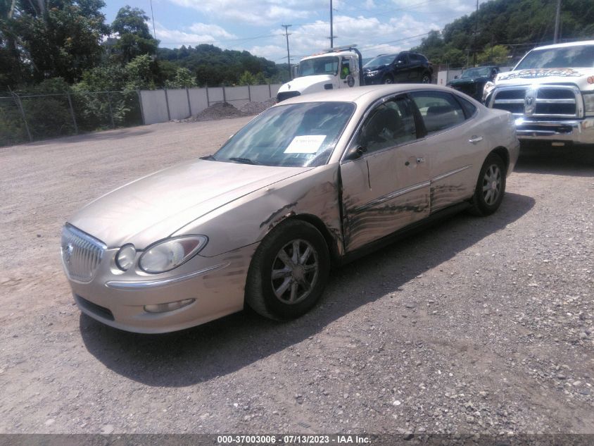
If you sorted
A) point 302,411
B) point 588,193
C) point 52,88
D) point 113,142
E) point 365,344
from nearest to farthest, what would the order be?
point 302,411 → point 365,344 → point 588,193 → point 113,142 → point 52,88

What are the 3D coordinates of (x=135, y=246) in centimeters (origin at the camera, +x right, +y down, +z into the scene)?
(-103, 15, 302)

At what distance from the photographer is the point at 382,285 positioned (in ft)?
13.2

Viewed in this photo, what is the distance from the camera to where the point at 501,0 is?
74.5 m

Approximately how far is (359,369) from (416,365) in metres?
0.35

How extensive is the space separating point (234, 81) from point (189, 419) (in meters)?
65.0

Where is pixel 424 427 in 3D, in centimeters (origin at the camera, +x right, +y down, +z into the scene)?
(66, 105, 244)

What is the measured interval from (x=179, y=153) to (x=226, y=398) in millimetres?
10768

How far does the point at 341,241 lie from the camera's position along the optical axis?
12.6 feet

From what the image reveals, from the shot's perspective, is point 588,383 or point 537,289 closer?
point 588,383

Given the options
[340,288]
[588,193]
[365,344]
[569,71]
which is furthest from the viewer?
[569,71]

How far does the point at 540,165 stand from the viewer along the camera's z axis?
822 centimetres

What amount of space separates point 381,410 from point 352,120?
2.41 m

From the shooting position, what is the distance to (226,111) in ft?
105

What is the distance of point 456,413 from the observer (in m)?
2.50

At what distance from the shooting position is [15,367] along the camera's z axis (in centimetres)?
325

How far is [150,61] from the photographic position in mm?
39196

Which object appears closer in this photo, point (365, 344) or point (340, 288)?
point (365, 344)

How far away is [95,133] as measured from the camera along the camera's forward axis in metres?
24.9

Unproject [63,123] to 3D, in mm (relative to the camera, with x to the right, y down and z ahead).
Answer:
(-11694, -4975, 23774)

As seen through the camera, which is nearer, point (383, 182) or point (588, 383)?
point (588, 383)

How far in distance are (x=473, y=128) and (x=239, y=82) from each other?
52645 millimetres

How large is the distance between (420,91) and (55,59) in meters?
31.3
